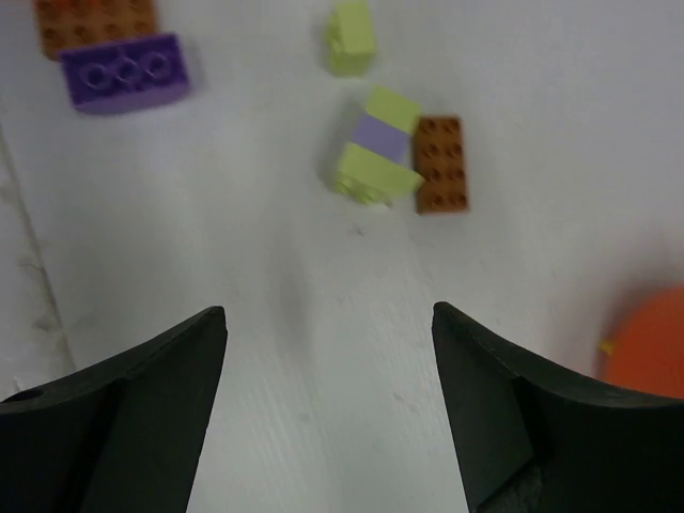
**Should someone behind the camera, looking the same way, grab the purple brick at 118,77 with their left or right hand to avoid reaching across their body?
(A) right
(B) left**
B

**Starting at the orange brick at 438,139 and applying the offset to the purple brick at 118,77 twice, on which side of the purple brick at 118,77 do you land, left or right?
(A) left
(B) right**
A

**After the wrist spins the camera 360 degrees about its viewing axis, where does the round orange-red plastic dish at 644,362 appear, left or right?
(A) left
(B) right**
B

